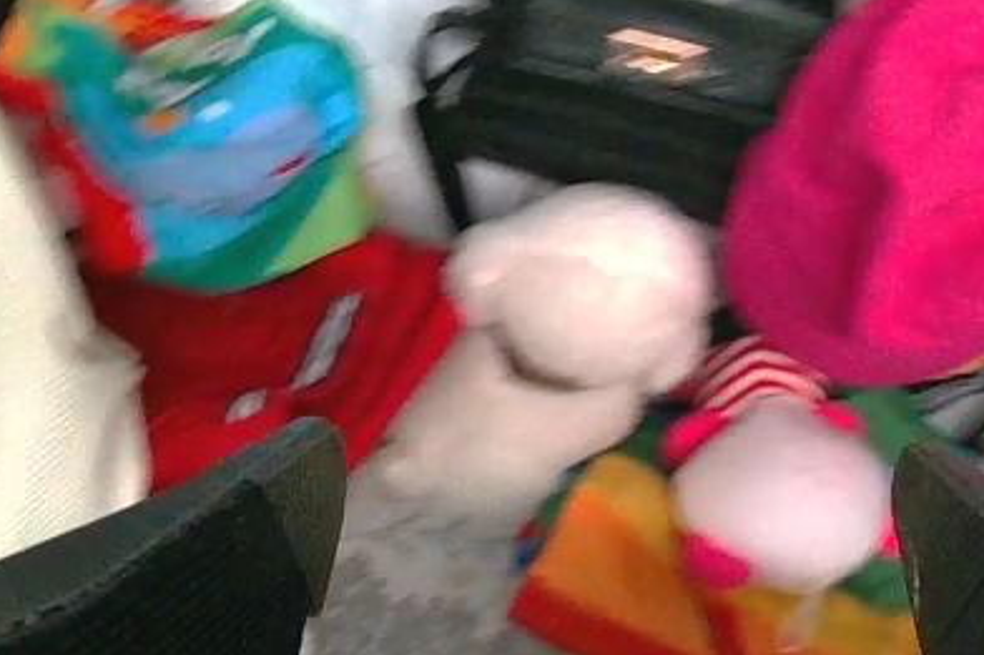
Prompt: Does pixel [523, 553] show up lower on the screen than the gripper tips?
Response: Yes.

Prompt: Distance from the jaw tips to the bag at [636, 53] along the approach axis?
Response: Approx. 12.3 inches.

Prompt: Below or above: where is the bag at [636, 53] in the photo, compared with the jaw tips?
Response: Above.

